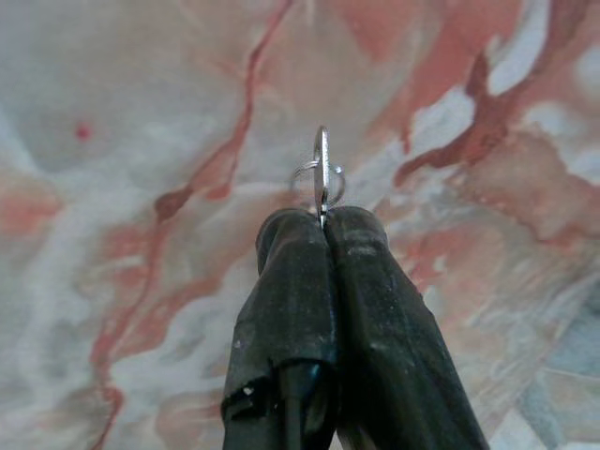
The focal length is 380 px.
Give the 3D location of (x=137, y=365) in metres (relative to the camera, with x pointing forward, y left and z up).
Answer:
(0.169, 0.070, -0.064)

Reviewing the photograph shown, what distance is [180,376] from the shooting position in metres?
0.18

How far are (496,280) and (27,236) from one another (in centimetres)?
23.9

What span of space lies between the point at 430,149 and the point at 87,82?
0.12 metres

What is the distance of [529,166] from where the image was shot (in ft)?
0.60

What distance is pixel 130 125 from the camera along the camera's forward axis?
0.11 m

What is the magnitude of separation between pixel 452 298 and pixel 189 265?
0.524 feet

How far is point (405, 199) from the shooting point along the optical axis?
6.58 inches

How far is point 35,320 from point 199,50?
0.11 metres

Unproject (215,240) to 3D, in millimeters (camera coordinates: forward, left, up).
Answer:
(145, 31, -7)

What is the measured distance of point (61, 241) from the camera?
124 millimetres

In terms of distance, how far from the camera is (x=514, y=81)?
0.491ft

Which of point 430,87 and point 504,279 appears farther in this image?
point 504,279

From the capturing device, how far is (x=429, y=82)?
137mm

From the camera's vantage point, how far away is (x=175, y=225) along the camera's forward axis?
135 millimetres

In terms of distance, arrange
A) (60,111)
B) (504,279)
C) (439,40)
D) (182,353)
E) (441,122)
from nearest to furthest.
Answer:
(60,111), (439,40), (441,122), (182,353), (504,279)

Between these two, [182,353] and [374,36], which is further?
[182,353]
